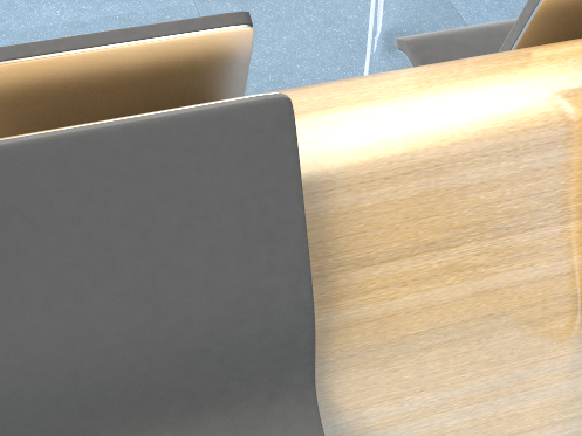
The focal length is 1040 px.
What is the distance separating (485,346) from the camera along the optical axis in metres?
1.67

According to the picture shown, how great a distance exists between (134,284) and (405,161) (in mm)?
425

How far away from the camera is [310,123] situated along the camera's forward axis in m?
1.47

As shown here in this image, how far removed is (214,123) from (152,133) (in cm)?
8

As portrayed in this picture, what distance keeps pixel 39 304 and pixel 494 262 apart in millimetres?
694

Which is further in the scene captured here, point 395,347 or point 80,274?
point 395,347

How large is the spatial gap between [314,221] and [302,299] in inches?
4.6

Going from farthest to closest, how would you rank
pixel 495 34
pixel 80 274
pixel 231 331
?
1. pixel 495 34
2. pixel 231 331
3. pixel 80 274

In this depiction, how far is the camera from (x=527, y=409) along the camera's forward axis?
1.76 metres

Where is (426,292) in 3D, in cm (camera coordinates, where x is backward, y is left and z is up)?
(-160, -21, -12)

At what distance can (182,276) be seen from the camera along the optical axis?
1.39 m

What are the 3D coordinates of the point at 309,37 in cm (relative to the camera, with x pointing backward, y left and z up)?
(-295, -5, 51)

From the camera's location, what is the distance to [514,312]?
166 centimetres

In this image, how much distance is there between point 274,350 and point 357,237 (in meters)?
0.20

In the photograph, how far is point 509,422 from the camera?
5.77ft

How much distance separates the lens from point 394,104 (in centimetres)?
150

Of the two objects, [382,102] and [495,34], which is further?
[495,34]

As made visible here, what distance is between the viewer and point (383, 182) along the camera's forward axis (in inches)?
59.0

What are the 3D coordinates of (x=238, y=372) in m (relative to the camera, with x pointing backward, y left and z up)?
(-1.49, 0.07, -0.22)

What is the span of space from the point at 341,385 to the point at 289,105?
500 millimetres

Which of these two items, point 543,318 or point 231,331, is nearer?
point 231,331

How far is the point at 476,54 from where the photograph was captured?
2.23 metres

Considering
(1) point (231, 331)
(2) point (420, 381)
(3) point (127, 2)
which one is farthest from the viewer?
(3) point (127, 2)
